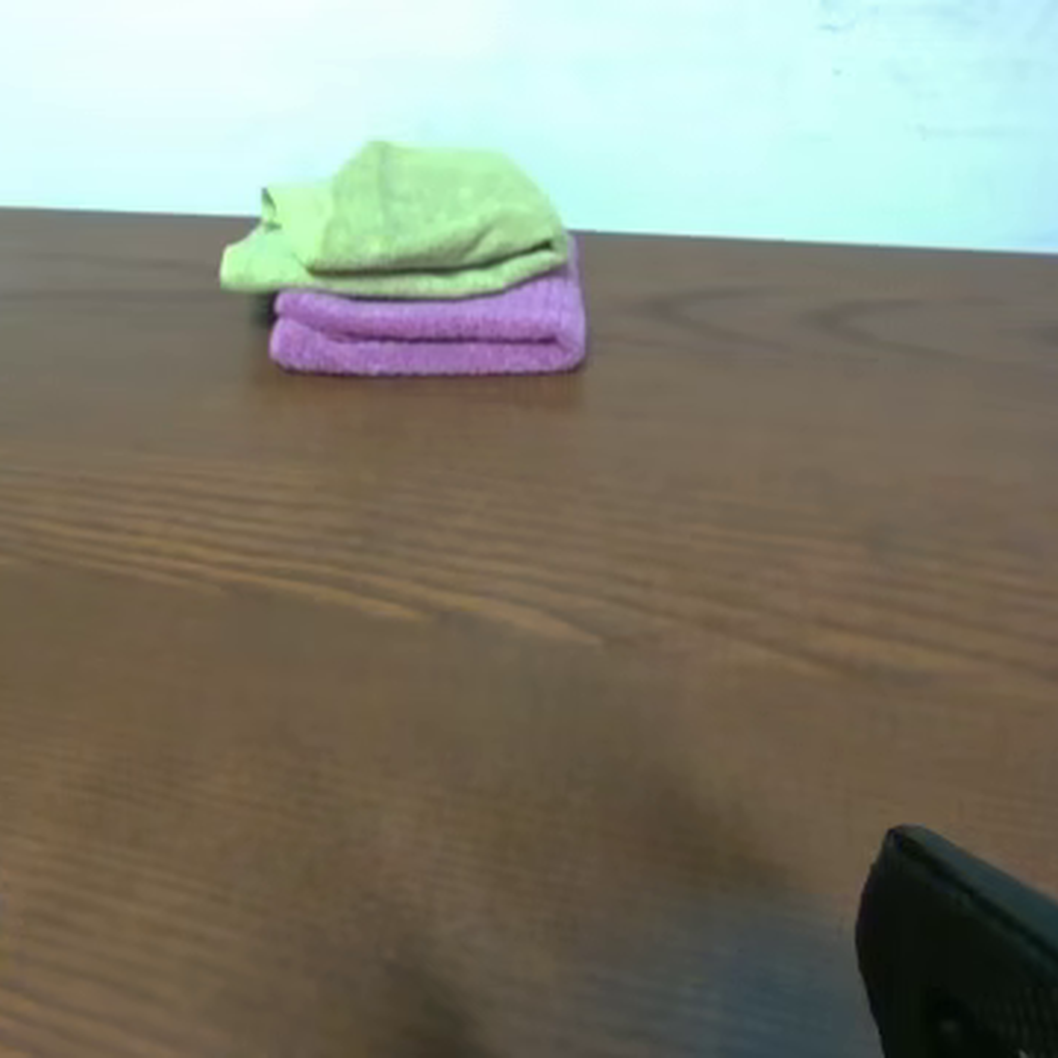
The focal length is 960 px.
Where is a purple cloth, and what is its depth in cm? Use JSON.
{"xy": [509, 333], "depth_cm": 44.2}
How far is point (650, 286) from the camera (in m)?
0.520
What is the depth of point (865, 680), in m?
0.301
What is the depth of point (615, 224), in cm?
60.1
